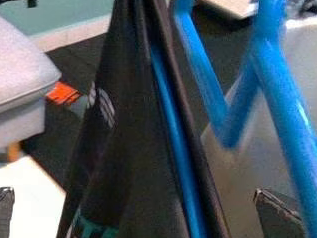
[request] Tell me the distance from the viewpoint to the point at column 176, row 188. A rough figure will do.
[reply] 114 mm
[request] between the point at column 295, row 134 and the point at column 174, row 123 which is further from camera
[reply] the point at column 174, row 123
[request] In terms of distance to the camera, which is greater: the point at column 304, row 145 or the point at column 276, row 53?
[reply] the point at column 276, row 53
[request] Which is at less depth: the point at column 275, row 45 or the point at column 293, row 166?
[reply] the point at column 293, row 166
